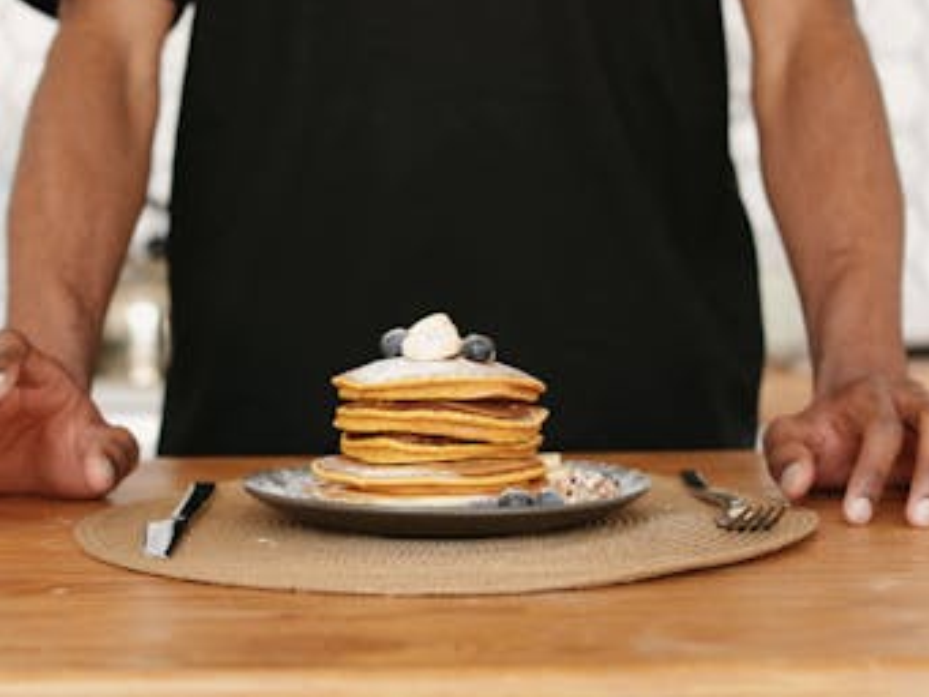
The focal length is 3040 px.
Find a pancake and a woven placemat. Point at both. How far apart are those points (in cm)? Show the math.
Pancake: at (431, 475), depth ≈ 160.3 cm
Woven placemat: at (434, 564), depth ≈ 152.1 cm
Gap across the image ≈ 4.1 cm
Depth gap = 160.3 - 152.1 = 8.2 cm
Distance = √(gap across the image² + depth gap²) = √(4.1² + 8.2²) = 9.2 cm
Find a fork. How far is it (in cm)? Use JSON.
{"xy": [736, 505], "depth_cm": 166.3}
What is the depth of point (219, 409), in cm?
230.4
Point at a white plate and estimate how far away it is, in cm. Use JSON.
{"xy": [437, 518], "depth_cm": 156.2}
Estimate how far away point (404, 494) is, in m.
1.605
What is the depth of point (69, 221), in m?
2.235
